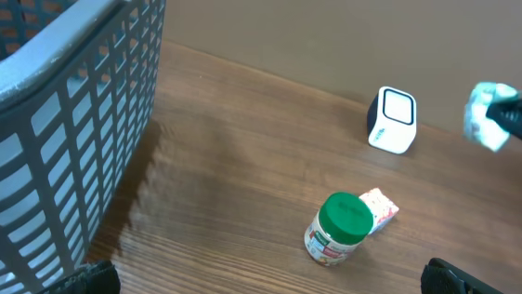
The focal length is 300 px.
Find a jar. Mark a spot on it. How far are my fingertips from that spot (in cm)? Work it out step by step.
Where the fingertips would meet: pixel (270, 274), depth ≈ 9.5 cm
Jar: pixel (340, 228), depth ≈ 36.0 cm
Forward = object depth - fingertip depth = 36.0 - 9.5 = 26.5 cm
Right of the fingertips ≈ 8.1 cm
Down from the fingertips ≈ 3.8 cm
Straight-line distance = sqrt(forward^2 + right^2 + down^2) = sqrt(26.5^2 + 8.1^2 + 3.8^2) = 28.0 cm
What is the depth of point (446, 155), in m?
0.70
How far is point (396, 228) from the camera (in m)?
0.50
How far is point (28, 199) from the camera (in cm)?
17.4
